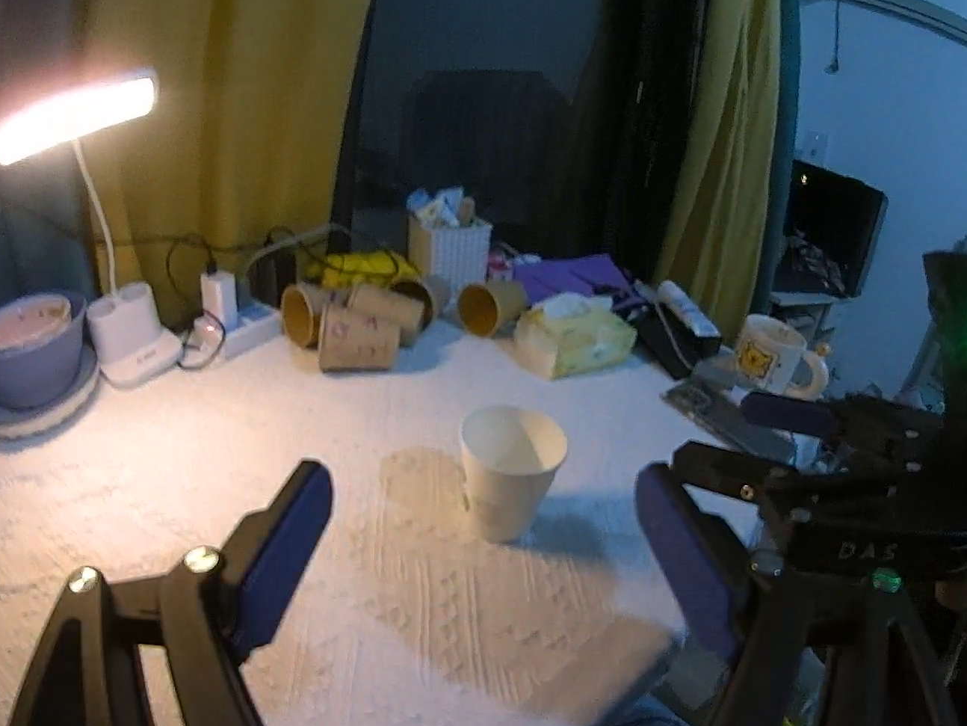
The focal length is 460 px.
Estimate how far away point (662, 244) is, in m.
1.13
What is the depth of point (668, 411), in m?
0.48
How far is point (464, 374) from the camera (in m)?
0.51
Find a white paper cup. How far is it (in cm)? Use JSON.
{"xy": [510, 476], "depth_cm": 26.6}
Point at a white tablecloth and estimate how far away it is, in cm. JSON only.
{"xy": [147, 487], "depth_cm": 28.4}
